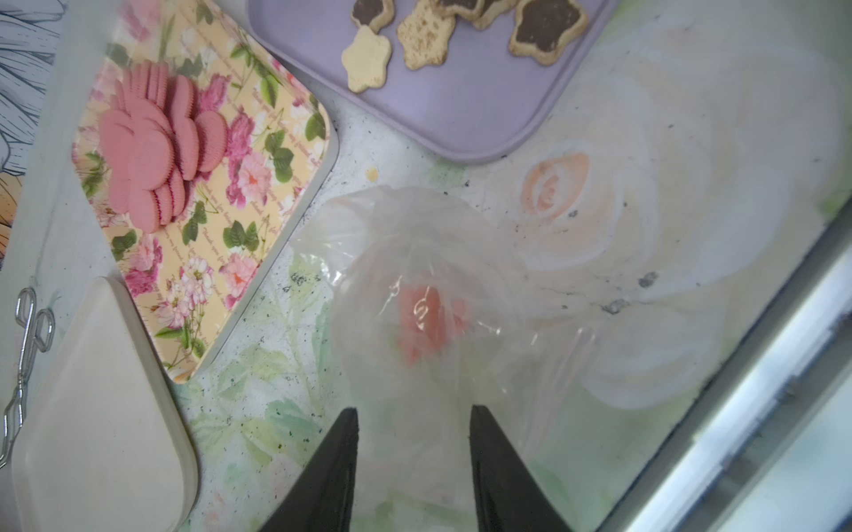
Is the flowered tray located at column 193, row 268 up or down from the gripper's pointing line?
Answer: down
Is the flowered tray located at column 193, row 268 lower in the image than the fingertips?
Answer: no
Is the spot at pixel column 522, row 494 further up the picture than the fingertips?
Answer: no
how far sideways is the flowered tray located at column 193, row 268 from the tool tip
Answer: left by 180 millimetres
